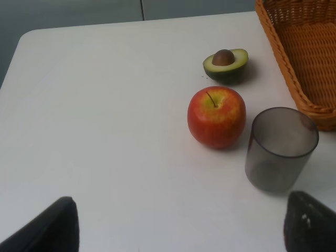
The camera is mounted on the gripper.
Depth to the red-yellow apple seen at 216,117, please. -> About 39.9 cm
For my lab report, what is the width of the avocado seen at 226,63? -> About 6.6 cm
